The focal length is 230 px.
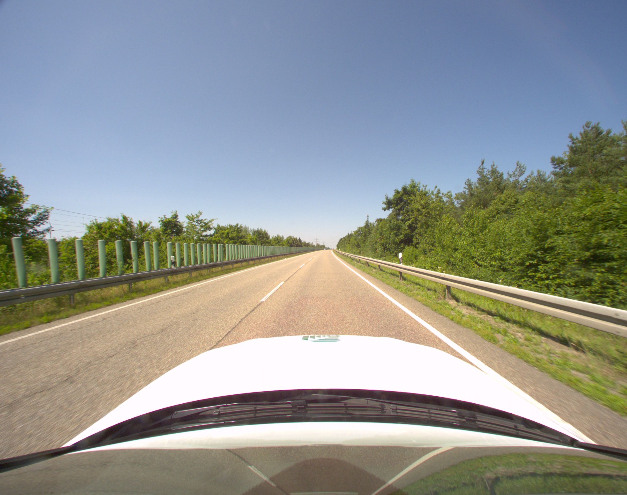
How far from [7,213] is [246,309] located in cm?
1712

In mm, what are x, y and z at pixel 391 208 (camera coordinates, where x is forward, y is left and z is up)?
(26577, -8353, 4207)

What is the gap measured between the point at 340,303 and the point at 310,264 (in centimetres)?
1597

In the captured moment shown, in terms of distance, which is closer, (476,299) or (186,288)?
(476,299)

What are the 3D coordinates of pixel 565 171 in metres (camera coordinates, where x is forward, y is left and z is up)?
(21.51, -22.73, 6.74)

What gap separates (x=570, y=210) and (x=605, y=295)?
9.91ft

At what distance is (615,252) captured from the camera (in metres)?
5.84

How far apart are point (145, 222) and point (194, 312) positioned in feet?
76.6

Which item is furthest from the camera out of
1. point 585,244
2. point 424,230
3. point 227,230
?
point 227,230

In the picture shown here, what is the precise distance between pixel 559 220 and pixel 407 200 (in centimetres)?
1629

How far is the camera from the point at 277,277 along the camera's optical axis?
12238 millimetres

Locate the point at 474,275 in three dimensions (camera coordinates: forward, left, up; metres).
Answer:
(9.63, -6.44, -1.20)

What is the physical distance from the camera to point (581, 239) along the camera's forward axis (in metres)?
6.47

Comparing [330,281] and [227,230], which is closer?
[330,281]

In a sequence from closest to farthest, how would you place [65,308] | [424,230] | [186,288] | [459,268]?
[65,308]
[186,288]
[459,268]
[424,230]

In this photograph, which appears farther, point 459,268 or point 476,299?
point 459,268

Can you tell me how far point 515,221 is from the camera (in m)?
9.52

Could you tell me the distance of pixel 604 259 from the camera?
6.48 metres

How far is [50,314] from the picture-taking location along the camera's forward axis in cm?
544

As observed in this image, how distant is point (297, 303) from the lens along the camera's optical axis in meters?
6.42

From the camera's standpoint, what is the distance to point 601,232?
6.05 meters

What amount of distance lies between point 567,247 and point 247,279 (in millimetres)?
11987

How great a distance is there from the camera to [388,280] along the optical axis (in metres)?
10.2
